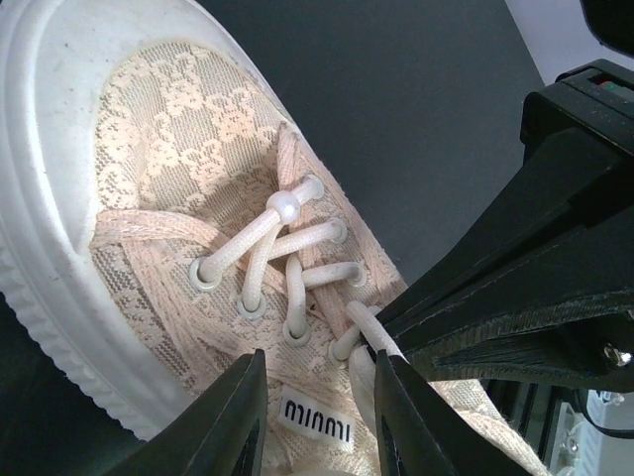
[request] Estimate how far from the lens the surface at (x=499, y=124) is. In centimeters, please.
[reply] about 37.5 cm
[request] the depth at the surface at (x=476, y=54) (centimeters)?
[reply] about 37.9 cm
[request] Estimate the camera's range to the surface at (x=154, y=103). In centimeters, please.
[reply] about 10.2 cm
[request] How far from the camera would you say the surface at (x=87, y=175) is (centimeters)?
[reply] about 8.5 cm
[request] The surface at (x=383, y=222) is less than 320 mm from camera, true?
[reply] yes
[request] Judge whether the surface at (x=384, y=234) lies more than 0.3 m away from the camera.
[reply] no
